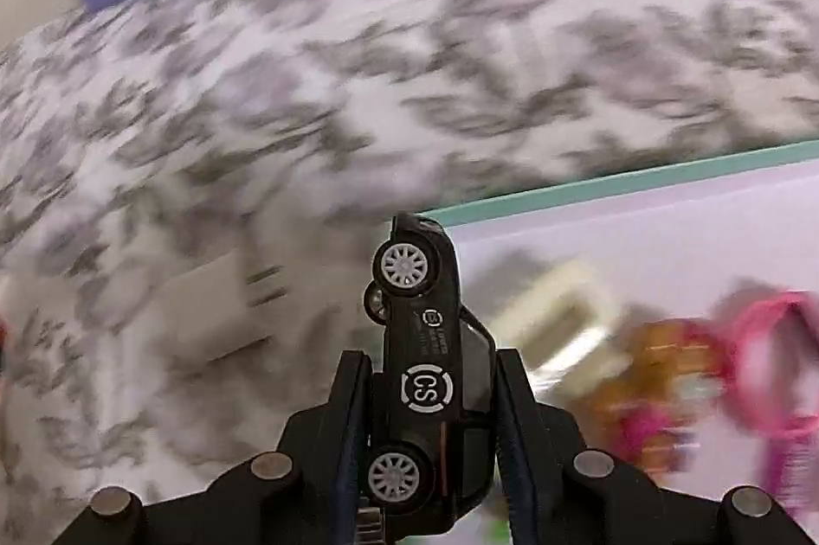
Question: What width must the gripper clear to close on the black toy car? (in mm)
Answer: about 24 mm

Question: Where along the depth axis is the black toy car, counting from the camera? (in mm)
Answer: about 101 mm

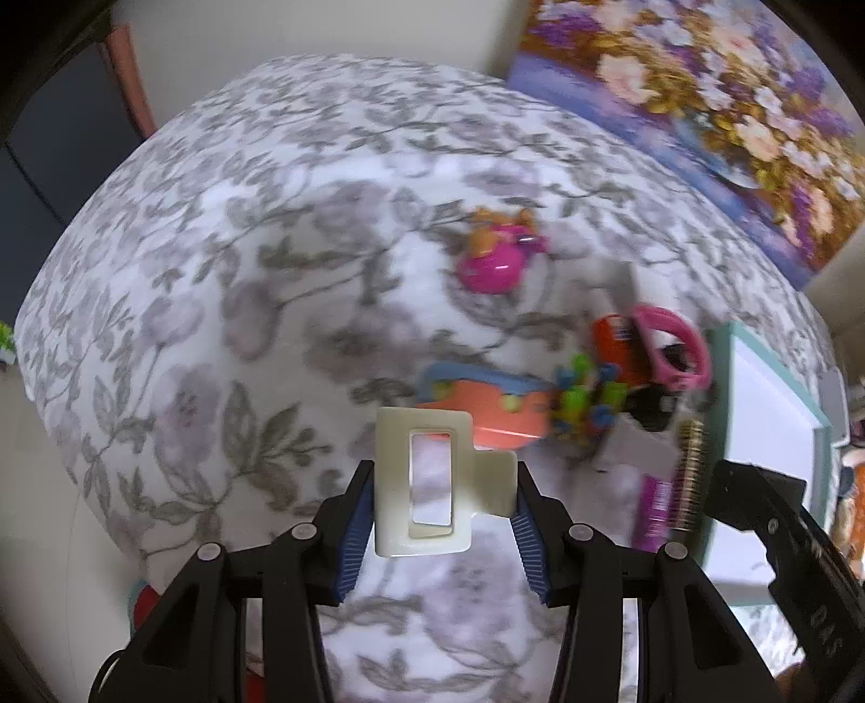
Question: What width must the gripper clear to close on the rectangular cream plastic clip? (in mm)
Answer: about 46 mm

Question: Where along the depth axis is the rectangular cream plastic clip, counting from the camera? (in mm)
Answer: about 109 mm

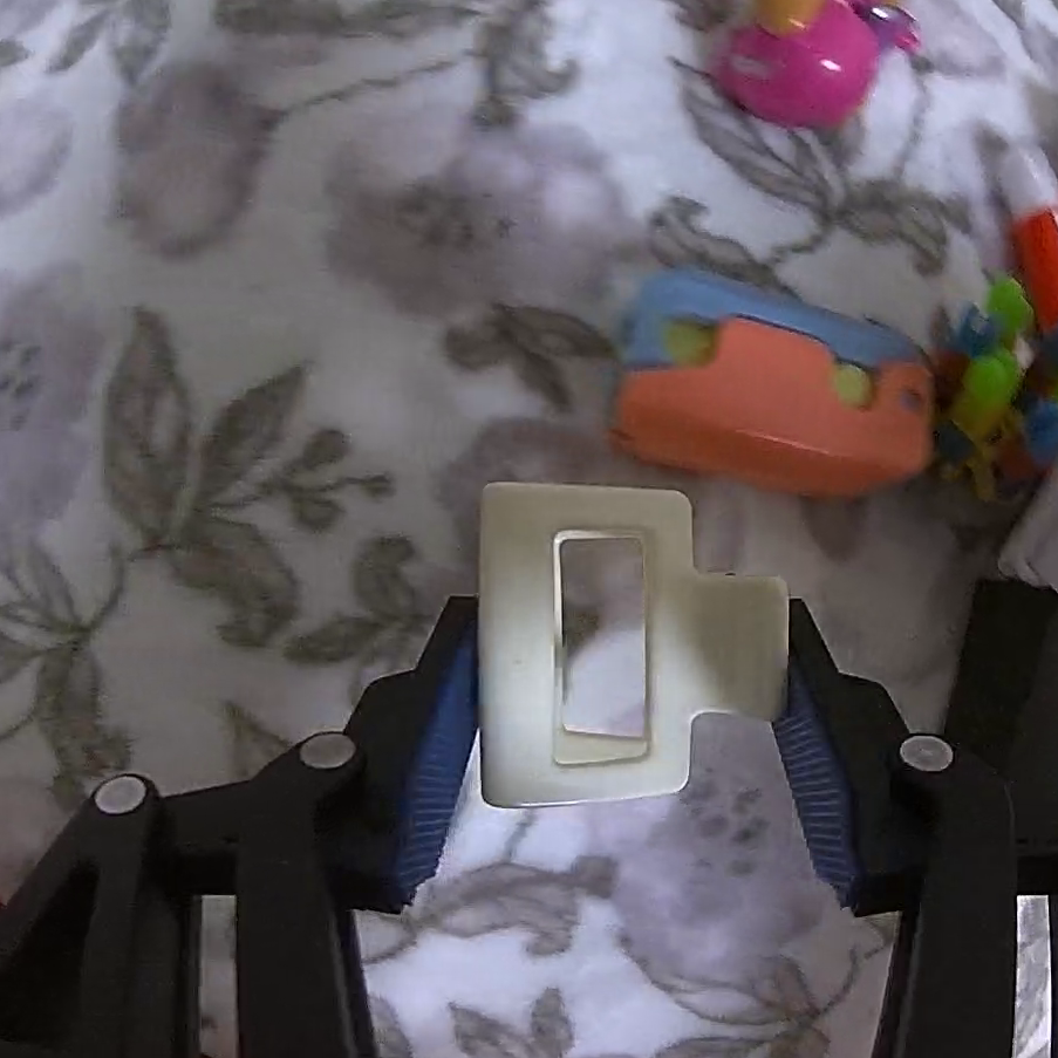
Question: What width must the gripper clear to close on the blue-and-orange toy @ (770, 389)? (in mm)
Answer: about 41 mm

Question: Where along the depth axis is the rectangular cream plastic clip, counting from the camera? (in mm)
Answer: about 109 mm

